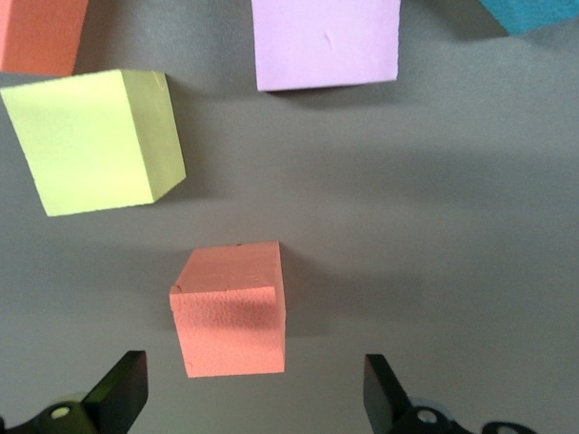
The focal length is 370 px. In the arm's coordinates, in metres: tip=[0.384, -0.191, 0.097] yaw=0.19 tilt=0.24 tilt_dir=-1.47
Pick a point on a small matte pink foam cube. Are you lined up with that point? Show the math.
Small matte pink foam cube: at (229, 290)
Going straight down, the gripper lands at: (262, 319)
Offset right in the picture ~ -0.017 m
Offset up in the picture ~ 0.018 m
Picture right, in the arm's axes = (cos(yaw), sin(yaw)) = (cos(0.19), sin(0.19)) = (0.982, 0.189)
Picture up, in the arm's axes = (-sin(yaw), cos(yaw)) = (-0.189, 0.982)
Move = offset right * picture right + offset up * picture up = -0.017 * (0.982, 0.189) + 0.018 * (-0.189, 0.982) = (-0.020, 0.014) m
New position = tip + move = (0.384, -0.191) + (-0.020, 0.014) = (0.364, -0.177) m
Length of the move = sqrt((-0.020)**2 + 0.014**2) = 0.024 m
Lined up (within 0.02 m)? 0.024 >= 0.02, so no
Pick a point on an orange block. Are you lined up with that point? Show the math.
Orange block: at (19, 35)
Going straight down, the gripper lands at: (262, 319)
Offset right in the picture ~ -0.109 m
Offset up in the picture ~ 0.145 m
Picture right, in the arm's axes = (cos(yaw), sin(yaw)) = (cos(0.19), sin(0.19)) = (0.982, 0.189)
Picture up, in the arm's axes = (-sin(yaw), cos(yaw)) = (-0.189, 0.982)
Move = offset right * picture right + offset up * picture up = -0.109 * (0.982, 0.189) + 0.145 * (-0.189, 0.982) = (-0.134, 0.122) m
New position = tip + move = (0.384, -0.191) + (-0.134, 0.122) = (0.250, -0.069) m
Length of the move = sqrt((-0.134)**2 + 0.122**2) = 0.181 m
Lined up (within 0.02 m)? 0.181 >= 0.02, so no
